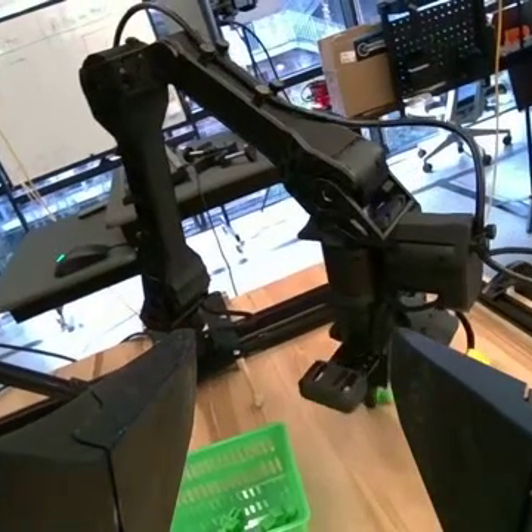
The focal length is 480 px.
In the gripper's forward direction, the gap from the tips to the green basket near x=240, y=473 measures 10.5 in.
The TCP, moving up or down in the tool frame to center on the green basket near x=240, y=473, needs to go 11.6 in down.
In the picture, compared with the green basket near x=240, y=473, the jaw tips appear higher.
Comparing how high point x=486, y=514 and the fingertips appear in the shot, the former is lower.
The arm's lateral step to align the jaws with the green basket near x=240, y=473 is 1.0 in to the left.
